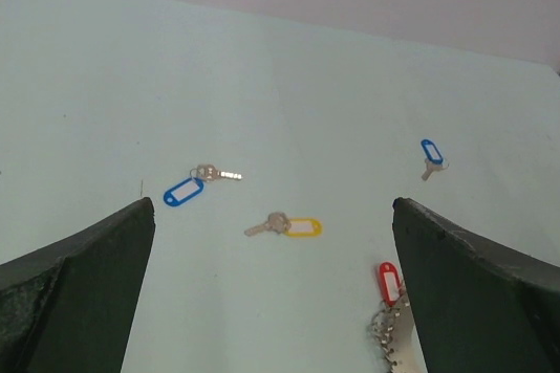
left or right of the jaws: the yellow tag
Right.
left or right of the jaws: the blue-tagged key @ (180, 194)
Left.
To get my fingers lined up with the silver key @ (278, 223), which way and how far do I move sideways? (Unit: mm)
Right 5 mm.
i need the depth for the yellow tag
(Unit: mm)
467 mm.
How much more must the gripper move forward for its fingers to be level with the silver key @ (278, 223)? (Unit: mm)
156 mm.
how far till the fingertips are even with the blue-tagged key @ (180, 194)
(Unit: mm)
176 mm.
